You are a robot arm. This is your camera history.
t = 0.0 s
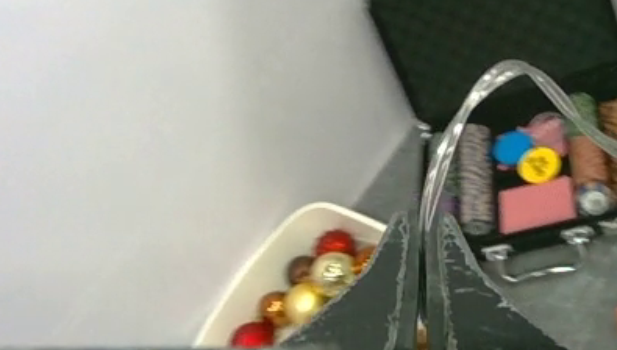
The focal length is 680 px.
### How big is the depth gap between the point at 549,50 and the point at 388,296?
73.1 cm.

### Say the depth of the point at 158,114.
79.0 cm.

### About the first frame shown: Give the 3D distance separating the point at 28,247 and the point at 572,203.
58.4 cm.

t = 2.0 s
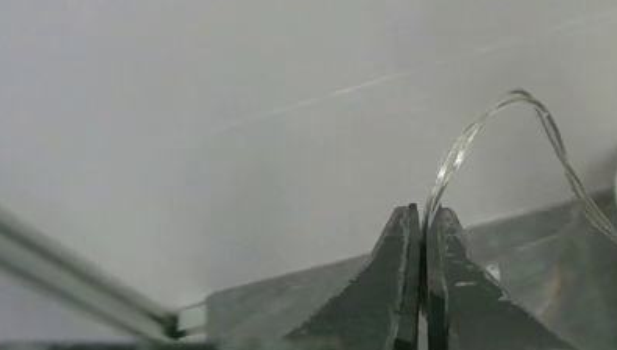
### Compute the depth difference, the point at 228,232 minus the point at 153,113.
13.9 cm.

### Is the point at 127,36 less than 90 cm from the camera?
Yes.

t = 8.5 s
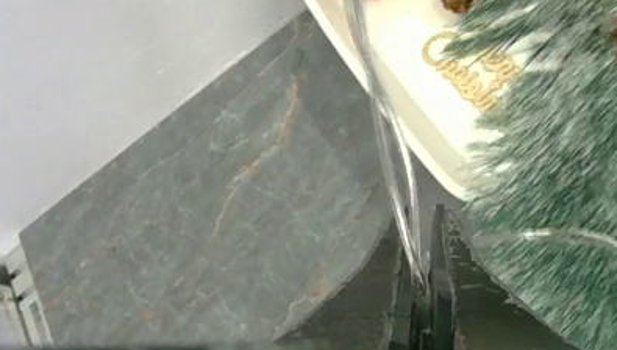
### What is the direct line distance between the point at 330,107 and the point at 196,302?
21.9 cm.

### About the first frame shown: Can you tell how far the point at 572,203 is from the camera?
75.0 cm.

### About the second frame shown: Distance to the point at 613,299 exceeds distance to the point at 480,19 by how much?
13.3 cm.

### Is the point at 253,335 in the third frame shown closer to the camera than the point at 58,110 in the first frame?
Yes.

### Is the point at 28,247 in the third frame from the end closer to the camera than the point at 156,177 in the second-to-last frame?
No.

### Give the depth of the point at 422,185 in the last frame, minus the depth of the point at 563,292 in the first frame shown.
-13.1 cm.

